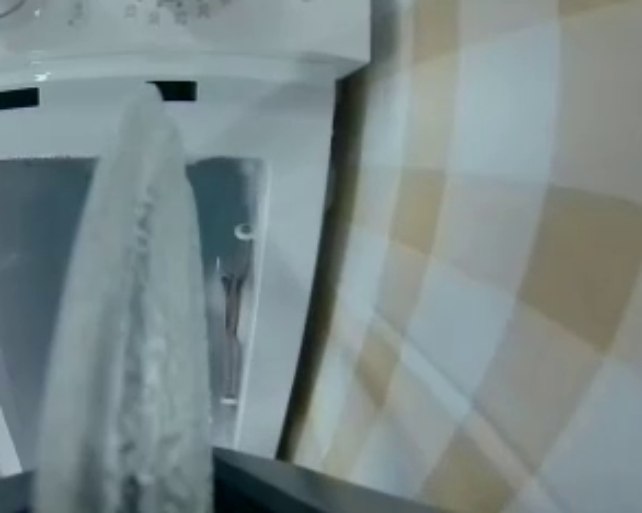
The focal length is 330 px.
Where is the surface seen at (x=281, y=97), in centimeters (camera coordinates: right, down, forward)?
(-1.5, -7.7, 15.7)

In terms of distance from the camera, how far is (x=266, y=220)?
0.563 feet

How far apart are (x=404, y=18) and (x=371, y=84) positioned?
3.8 cm

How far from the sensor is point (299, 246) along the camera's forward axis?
7.10 inches

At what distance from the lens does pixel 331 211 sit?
0.22 meters

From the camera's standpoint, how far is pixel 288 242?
178 mm

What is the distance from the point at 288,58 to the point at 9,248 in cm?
20.8

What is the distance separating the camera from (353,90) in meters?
0.19

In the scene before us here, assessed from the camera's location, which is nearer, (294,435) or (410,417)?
(410,417)

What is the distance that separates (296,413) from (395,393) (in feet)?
0.42

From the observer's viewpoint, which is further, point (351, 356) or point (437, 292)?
point (351, 356)

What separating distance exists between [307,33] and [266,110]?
43 millimetres

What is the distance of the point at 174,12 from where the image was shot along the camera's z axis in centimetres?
10.4

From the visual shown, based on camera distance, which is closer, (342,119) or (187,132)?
(187,132)

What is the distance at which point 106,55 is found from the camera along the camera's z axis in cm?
10.7

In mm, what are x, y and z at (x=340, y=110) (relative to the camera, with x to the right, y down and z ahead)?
(15, -88, 205)

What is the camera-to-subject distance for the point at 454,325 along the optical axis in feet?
0.39

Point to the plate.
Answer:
[128, 386]
